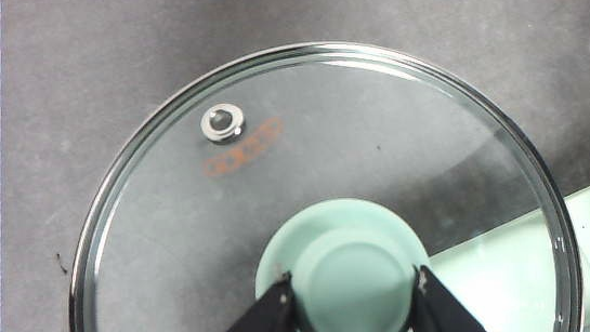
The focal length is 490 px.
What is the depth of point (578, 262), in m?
0.16
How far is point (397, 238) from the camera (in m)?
0.12
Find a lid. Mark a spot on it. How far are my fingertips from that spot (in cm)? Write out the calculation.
Where the fingertips would meet: pixel (358, 286), depth ≈ 12.3 cm
Lid: pixel (292, 129), depth ≈ 16.6 cm
Ahead = object depth - fingertip depth = 16.6 - 12.3 = 4.3 cm
Right of the fingertips ≈ -2.2 cm
Down from the fingertips ≈ -4.3 cm
Total distance = √(ahead² + right² + down²) = √(4.3² + (-2.2)² + (-4.3)²) = 6.5 cm
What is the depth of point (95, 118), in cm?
35.7
